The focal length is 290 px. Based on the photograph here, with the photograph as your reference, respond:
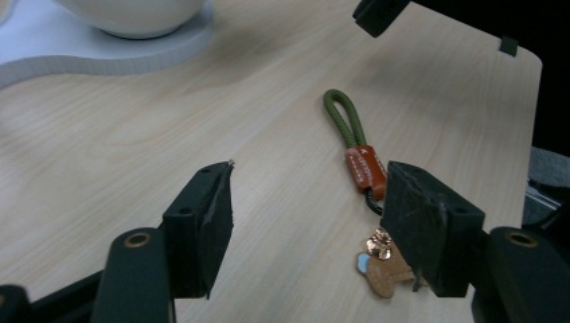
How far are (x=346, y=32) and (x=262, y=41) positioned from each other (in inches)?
3.98

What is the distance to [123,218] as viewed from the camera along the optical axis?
0.537ft

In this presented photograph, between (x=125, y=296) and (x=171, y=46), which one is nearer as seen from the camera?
(x=125, y=296)

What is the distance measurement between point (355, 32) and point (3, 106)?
0.32m

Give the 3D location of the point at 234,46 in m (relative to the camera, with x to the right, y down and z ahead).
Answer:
(-0.049, -0.111, 0.281)

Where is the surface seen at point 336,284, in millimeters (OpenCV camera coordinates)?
(28, 67, 159)

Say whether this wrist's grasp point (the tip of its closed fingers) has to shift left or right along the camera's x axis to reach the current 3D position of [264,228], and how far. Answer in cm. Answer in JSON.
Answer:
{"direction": "left", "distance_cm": 2.2}

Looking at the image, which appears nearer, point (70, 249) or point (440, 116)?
point (70, 249)

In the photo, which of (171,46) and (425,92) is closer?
(171,46)

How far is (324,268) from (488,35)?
0.40 meters

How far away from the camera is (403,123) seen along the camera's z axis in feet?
0.82

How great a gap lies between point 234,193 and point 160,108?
3.64 inches

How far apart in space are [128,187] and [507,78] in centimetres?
38.5

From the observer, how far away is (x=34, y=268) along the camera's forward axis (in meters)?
0.14

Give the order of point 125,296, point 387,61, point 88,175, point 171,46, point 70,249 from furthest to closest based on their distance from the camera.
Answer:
point 387,61 → point 171,46 → point 88,175 → point 70,249 → point 125,296

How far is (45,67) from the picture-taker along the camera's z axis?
0.715 ft

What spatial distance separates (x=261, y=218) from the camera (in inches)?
6.96

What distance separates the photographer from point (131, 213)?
0.546 ft

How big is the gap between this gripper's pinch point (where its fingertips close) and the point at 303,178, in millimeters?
86

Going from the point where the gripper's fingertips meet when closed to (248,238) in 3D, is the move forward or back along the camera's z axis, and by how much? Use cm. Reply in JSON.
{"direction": "forward", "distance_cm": 5.4}

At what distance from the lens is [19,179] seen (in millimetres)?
168

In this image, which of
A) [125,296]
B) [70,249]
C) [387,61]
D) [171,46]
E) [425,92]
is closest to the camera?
[125,296]

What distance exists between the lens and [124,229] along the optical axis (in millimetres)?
160

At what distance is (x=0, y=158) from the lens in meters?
0.17

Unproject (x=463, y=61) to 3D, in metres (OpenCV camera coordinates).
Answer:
(0.202, -0.114, 0.329)

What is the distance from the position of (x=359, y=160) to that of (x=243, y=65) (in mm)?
140

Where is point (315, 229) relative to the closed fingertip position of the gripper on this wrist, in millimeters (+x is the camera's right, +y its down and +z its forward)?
(9, 34, 64)
